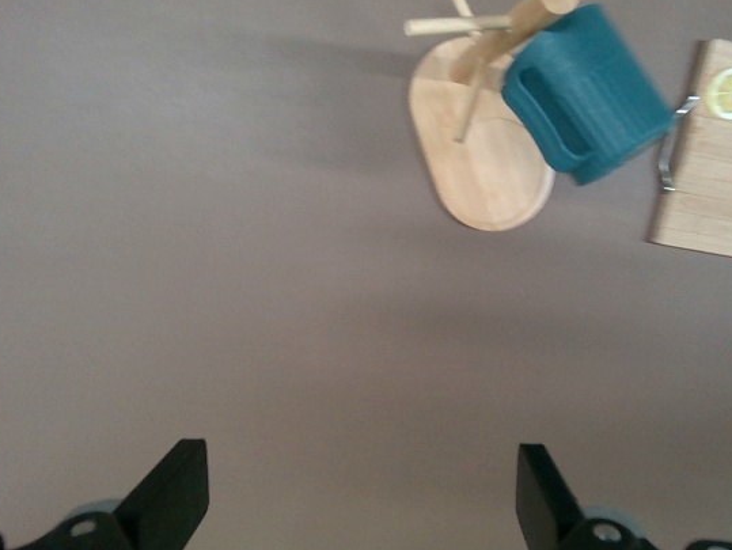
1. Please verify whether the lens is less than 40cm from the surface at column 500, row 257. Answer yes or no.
no
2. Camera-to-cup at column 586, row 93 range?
32.7cm
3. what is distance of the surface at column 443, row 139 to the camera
58.9cm
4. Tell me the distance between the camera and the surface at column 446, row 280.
63.3cm
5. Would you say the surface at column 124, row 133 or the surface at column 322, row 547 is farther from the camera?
the surface at column 322, row 547
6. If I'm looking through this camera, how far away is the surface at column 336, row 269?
62.4cm
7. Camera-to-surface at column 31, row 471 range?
65.9cm
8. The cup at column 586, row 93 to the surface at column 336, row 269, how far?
36.1cm
